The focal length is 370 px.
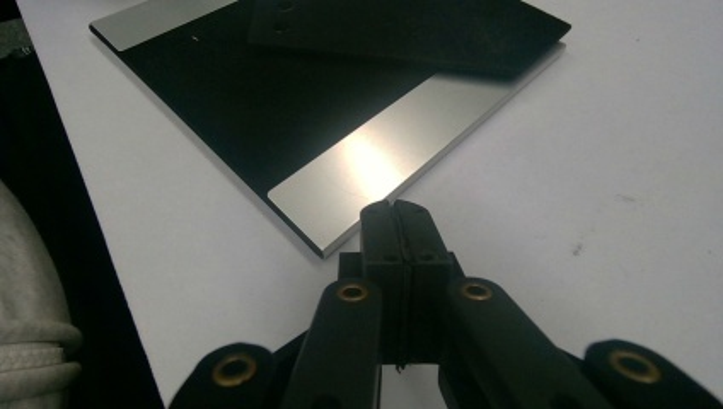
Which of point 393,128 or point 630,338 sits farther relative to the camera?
point 393,128

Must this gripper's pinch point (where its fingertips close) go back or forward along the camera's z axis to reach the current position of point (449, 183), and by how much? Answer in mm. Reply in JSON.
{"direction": "forward", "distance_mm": 26}

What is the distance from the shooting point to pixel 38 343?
0.440 ft

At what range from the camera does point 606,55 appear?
0.185m

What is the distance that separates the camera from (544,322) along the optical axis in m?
0.112

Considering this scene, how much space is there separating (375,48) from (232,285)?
0.120 metres

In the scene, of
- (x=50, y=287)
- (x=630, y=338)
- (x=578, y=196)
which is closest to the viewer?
(x=630, y=338)

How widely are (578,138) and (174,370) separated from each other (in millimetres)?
168

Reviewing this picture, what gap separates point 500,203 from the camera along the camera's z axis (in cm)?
13.4

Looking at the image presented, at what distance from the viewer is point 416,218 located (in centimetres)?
8.9

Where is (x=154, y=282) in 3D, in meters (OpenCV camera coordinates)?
(-0.063, 0.024, 0.112)

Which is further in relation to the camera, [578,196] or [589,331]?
[578,196]

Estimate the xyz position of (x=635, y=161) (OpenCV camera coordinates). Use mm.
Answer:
(111, -17, 149)

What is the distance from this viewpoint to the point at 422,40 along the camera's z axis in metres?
0.175

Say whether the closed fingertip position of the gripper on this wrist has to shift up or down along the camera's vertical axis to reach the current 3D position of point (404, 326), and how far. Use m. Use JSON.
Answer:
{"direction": "down", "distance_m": 0.018}

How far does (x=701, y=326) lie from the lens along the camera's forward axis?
0.114 meters

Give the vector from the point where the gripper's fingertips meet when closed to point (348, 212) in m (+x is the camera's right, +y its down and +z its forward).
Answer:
(-0.013, -0.004, 0.015)

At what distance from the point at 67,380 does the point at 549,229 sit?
7.39 inches

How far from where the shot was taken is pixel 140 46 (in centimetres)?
16.5

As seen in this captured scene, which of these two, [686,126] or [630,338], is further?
[686,126]

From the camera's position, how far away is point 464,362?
0.202ft

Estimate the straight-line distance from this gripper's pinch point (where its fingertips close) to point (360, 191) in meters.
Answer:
0.024

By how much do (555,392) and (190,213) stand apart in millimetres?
116

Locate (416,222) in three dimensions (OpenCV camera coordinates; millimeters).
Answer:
(13, 4, 87)

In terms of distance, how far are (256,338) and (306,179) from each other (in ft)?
0.182

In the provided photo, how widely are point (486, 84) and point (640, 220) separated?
0.081m

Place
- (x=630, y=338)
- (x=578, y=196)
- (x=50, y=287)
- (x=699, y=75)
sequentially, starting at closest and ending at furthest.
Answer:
(x=630, y=338)
(x=578, y=196)
(x=50, y=287)
(x=699, y=75)
